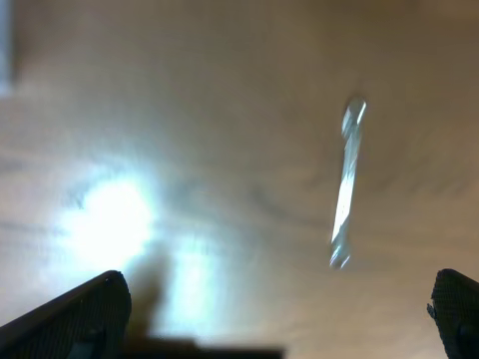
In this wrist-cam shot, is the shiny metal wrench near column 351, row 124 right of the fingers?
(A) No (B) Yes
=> B
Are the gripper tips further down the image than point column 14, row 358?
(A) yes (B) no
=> B
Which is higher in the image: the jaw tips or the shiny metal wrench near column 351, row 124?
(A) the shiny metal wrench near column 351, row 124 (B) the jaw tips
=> A
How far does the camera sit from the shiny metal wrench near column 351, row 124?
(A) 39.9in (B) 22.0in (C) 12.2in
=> C
